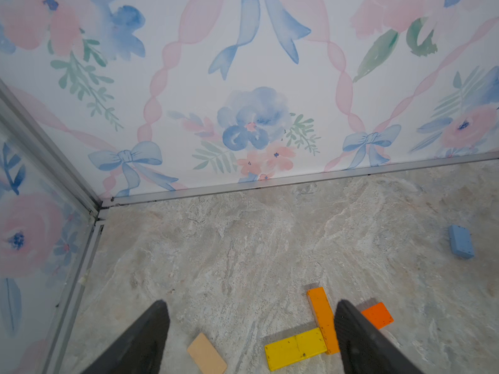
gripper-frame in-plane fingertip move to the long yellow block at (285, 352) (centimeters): right: 4.8 / down: 25.4
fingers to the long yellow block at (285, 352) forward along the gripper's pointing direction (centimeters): 11.2
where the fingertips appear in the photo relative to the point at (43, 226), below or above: below
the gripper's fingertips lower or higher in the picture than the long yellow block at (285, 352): higher
